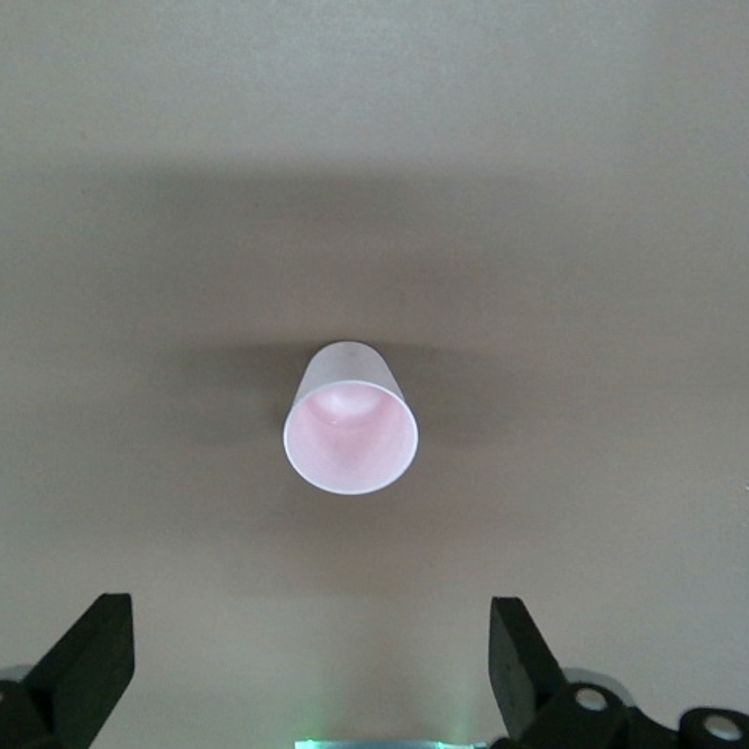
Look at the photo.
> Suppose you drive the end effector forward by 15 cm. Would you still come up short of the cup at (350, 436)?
Yes
